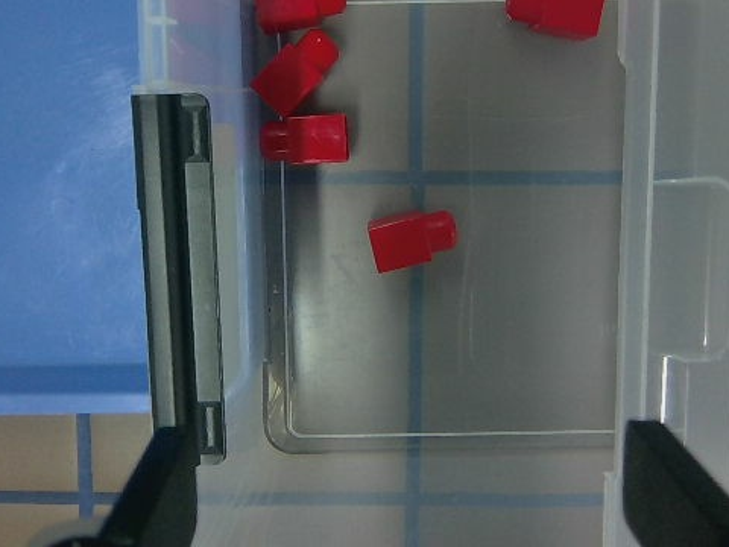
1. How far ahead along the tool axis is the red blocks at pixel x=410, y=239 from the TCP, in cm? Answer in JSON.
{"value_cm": 29.4}
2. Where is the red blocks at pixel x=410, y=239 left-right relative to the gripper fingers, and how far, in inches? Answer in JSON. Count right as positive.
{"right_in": 1.0}
